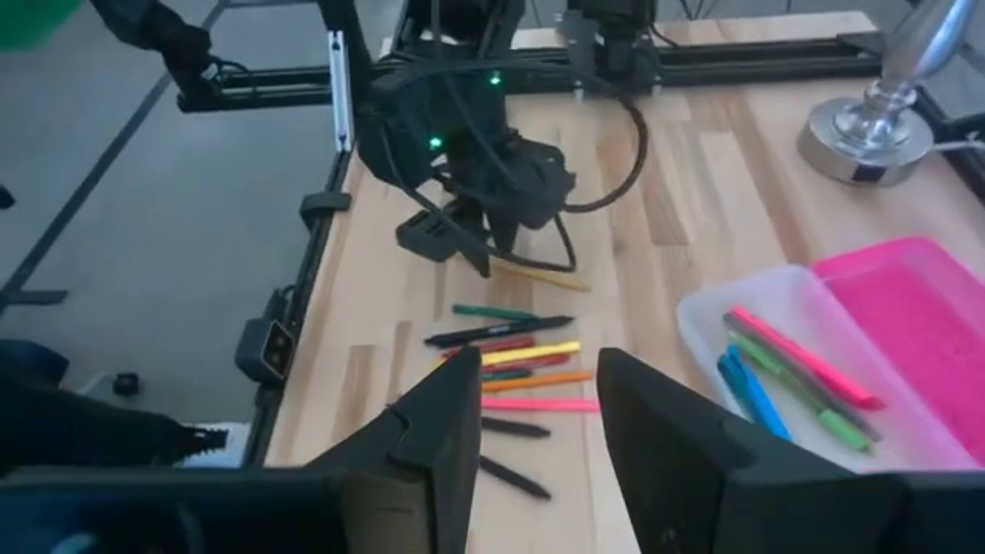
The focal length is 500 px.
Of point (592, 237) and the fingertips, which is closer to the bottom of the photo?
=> The fingertips
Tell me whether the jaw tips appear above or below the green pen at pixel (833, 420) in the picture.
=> Above
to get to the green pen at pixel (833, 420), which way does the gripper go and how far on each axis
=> Right: 26.3 cm; down: 19.1 cm; forward: 24.0 cm
